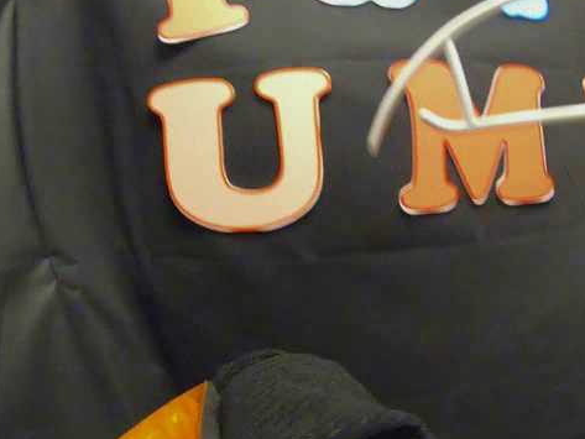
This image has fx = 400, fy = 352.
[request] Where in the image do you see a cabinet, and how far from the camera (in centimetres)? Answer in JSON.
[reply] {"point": null, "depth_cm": null}
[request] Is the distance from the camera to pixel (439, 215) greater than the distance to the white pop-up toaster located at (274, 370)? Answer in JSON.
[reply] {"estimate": null}
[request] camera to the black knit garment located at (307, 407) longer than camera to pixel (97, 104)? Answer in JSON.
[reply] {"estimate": false}
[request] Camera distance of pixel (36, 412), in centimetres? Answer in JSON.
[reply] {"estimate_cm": 54.1}
